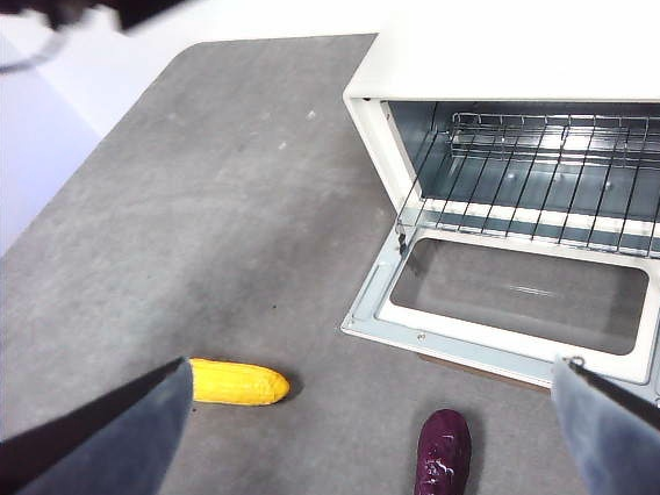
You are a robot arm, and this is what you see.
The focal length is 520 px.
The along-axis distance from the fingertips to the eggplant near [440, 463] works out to 213 millimeters.
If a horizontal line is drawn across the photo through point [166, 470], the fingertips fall above it.
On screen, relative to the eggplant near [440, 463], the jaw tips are higher.
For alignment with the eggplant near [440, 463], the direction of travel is right.
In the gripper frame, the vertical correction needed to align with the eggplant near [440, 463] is 219 millimeters down.
